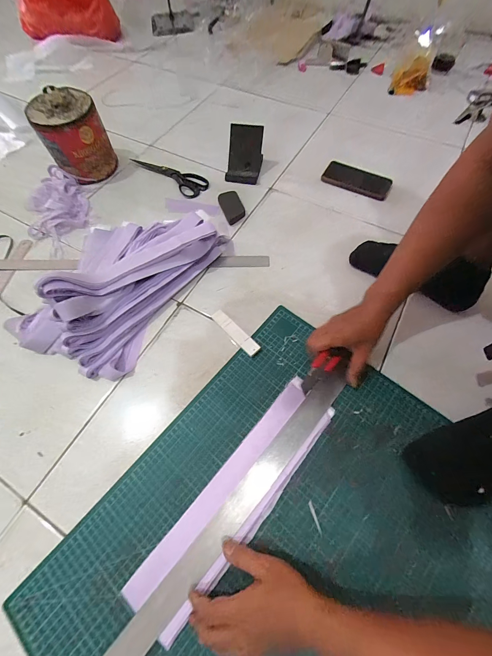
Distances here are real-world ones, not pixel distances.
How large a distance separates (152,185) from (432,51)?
3.257 ft

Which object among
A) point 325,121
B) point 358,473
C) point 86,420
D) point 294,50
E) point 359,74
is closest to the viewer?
point 358,473

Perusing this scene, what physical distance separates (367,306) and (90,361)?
0.474 metres

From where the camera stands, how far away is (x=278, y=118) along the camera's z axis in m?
0.763

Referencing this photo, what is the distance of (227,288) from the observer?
1.841 feet

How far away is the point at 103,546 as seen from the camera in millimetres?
374

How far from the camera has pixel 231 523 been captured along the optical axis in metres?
0.378

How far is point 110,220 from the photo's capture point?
0.654 metres

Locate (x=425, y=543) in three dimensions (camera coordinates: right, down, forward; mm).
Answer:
(249, 299, 370)

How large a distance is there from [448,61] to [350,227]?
784mm

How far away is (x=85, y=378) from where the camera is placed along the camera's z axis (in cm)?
47.8

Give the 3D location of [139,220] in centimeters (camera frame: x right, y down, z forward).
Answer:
(-25.6, -25.7, 63.9)

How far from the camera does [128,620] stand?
0.336 m

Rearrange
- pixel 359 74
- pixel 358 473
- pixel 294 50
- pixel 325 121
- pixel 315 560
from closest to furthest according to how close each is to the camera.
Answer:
pixel 315 560, pixel 358 473, pixel 325 121, pixel 359 74, pixel 294 50

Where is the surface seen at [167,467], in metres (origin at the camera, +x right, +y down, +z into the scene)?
(-0.123, 0.218, 0.417)

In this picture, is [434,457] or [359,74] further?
[359,74]

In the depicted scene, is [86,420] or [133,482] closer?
[133,482]

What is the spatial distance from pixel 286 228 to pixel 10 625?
79.2cm

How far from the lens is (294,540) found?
1.224 ft

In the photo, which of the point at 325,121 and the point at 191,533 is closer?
the point at 191,533

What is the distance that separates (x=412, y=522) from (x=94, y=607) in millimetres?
443

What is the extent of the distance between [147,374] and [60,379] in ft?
0.508

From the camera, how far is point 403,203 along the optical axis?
2.107 ft
